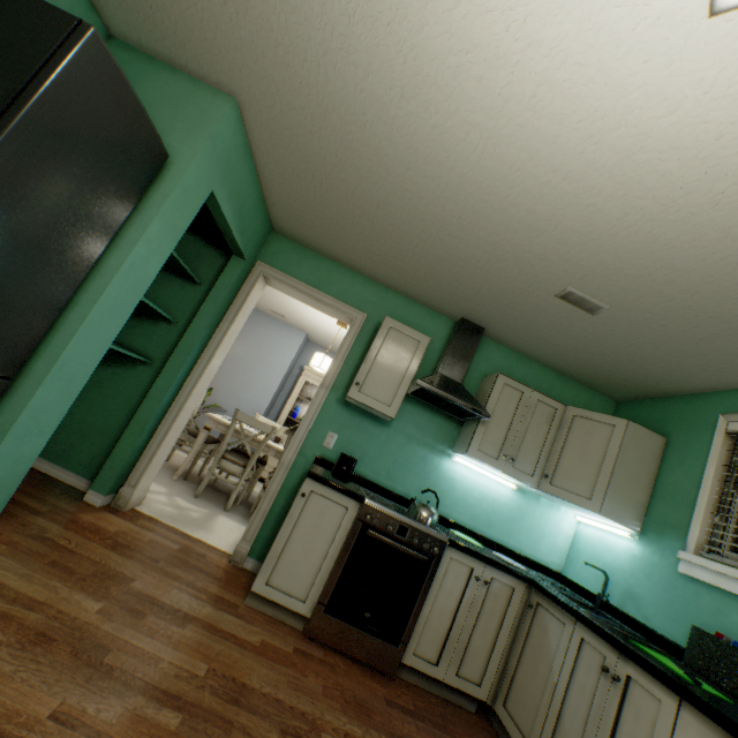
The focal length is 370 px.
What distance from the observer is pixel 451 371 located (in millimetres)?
3037

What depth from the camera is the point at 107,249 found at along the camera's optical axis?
5.75 feet

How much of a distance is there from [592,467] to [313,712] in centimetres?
225

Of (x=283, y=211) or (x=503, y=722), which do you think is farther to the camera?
(x=283, y=211)

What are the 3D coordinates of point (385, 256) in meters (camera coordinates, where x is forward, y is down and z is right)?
(2.77, -0.84, 0.13)

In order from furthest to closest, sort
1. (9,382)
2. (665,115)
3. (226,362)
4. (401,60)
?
(226,362) > (9,382) > (401,60) > (665,115)

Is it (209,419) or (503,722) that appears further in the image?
(209,419)

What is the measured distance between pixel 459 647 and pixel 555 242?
96.4 inches

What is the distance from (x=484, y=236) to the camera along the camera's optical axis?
2080 mm

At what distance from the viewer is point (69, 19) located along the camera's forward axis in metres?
1.23

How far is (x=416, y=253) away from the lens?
8.33ft

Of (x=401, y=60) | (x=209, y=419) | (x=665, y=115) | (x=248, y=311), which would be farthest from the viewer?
(x=209, y=419)

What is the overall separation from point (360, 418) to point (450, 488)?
0.93m

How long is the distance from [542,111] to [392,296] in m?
1.98

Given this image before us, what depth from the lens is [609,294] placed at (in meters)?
2.06

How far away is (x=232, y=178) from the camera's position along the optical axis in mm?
2268

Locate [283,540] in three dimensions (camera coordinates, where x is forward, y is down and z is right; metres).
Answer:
(2.30, 1.07, -0.53)

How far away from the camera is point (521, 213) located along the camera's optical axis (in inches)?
71.2

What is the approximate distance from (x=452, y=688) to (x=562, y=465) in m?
1.64

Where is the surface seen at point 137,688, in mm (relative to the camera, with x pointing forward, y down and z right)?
(1382, 1198, -866)

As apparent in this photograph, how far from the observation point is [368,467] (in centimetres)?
297

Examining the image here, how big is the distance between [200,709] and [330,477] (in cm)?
127

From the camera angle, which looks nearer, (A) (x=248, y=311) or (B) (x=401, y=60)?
(B) (x=401, y=60)
